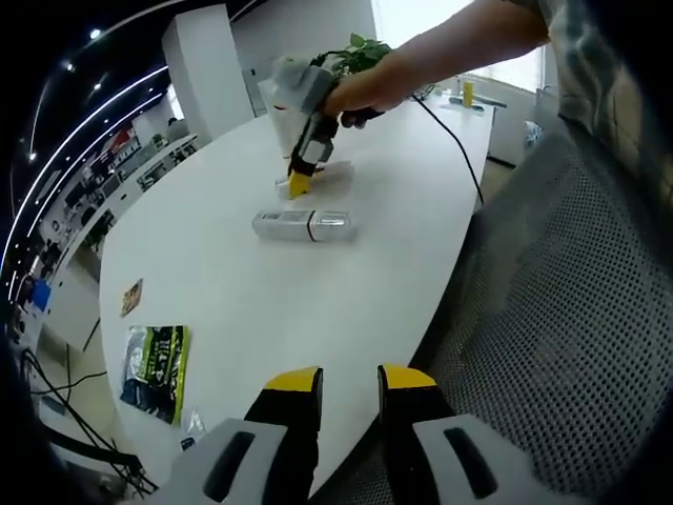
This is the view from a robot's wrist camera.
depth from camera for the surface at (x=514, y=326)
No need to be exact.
It's 12 cm away.

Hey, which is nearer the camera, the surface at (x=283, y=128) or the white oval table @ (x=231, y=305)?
It looks like the white oval table @ (x=231, y=305) is nearer.

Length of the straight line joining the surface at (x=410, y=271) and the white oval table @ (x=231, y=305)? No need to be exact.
Around 19 cm, point to point.

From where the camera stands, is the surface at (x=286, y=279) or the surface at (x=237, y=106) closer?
It looks like the surface at (x=286, y=279) is nearer.

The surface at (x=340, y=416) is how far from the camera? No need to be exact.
Roughly 14 cm.

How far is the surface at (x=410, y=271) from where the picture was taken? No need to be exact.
Approximately 21 cm.

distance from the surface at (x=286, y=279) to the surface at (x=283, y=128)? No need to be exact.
That's roughly 26 cm.

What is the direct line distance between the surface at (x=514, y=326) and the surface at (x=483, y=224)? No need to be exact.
Best guess: 15 cm.

